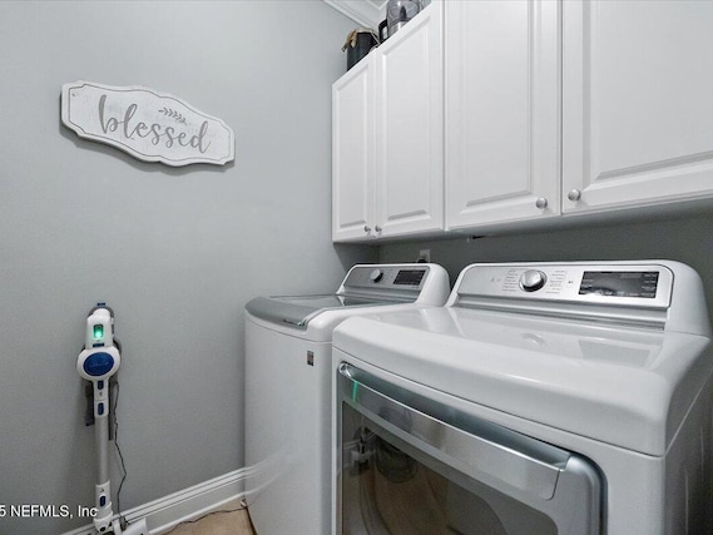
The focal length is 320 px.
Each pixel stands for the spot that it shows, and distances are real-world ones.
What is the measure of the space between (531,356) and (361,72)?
164 cm

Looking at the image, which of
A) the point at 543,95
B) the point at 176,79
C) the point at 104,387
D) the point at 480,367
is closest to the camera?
the point at 480,367

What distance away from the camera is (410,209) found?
141 cm

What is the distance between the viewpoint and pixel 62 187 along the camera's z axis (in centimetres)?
121

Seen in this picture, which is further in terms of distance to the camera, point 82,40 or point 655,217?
point 82,40

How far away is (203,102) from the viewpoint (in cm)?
151

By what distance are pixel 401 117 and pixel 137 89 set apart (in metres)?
1.11

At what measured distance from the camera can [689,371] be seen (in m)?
0.48

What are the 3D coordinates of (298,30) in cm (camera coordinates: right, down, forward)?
(-32, -131, 177)

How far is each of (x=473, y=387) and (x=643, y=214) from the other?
0.85 m

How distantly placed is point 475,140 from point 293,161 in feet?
3.27

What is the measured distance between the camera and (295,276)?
1770 mm

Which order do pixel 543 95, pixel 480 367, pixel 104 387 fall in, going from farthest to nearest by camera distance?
pixel 104 387
pixel 543 95
pixel 480 367

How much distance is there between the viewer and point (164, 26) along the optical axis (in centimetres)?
142

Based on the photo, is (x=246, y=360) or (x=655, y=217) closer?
(x=655, y=217)

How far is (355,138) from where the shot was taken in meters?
1.70

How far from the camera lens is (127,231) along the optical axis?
134cm

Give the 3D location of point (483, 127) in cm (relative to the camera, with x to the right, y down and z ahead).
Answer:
(45, -49, 112)

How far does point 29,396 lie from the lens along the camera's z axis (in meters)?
1.16

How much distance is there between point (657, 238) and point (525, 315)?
0.52 metres

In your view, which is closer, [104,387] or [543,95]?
[543,95]

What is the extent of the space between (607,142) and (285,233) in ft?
4.57

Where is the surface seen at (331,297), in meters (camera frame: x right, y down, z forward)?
(-0.12, 0.15, 1.56)
